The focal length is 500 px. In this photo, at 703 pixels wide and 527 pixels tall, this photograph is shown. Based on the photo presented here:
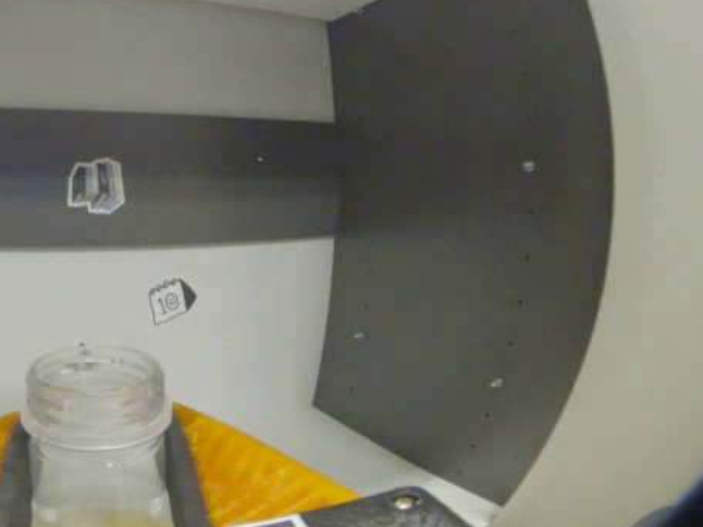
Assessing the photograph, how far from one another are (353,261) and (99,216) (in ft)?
0.780

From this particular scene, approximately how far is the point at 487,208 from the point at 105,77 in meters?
0.314

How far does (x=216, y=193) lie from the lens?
1.321 feet

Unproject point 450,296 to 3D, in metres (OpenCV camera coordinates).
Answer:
(0.080, 0.031, 0.384)

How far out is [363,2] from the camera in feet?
1.295

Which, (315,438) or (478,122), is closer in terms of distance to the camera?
(478,122)

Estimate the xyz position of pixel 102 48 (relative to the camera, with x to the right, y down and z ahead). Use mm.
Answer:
(-185, -193, 314)

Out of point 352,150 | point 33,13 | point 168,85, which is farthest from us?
point 352,150

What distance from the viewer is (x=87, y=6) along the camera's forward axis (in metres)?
0.298

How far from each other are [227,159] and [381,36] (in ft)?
0.615

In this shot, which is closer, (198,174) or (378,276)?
(198,174)

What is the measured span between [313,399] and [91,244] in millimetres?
313

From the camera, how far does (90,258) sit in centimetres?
34.5

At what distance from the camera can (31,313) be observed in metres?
0.325

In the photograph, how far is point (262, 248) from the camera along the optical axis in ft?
1.457

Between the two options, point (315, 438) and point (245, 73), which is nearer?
point (245, 73)

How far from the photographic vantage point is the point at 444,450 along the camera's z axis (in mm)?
381

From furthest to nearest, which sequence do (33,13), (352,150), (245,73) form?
(352,150), (245,73), (33,13)

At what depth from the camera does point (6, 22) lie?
0.259m

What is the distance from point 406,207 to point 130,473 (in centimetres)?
33.8

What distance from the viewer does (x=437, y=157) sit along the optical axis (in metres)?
0.381

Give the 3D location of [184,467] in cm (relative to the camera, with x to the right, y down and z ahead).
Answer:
(-3.5, 6.1, 11.3)

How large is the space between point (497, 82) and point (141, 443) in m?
0.321
